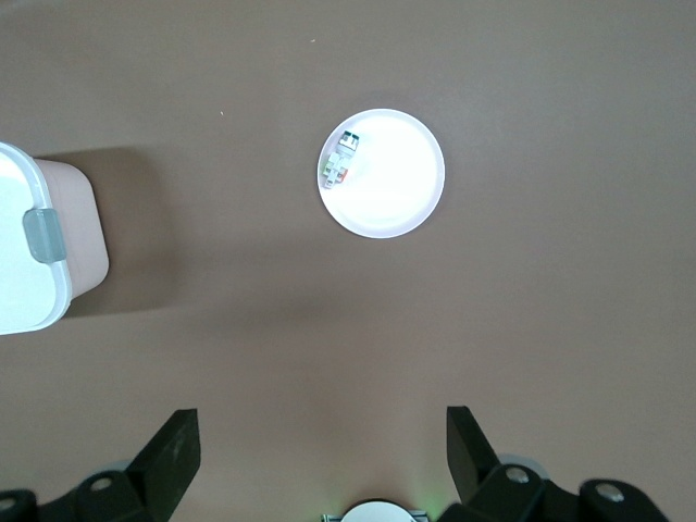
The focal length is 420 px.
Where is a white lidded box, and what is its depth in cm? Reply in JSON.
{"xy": [23, 250], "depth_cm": 50.9}
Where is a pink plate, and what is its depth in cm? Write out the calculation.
Location: (402, 200)
Edge pixels: (381, 109), (381, 238)
Span in pixels = 238 - 109 = 129 px
Physical span: about 18.6 cm
Depth = focal length * physical span / span in pixels = 420 * 18.6 / 129 = 60.6 cm
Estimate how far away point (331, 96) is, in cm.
60.7
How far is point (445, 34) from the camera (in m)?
0.58
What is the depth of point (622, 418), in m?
0.69
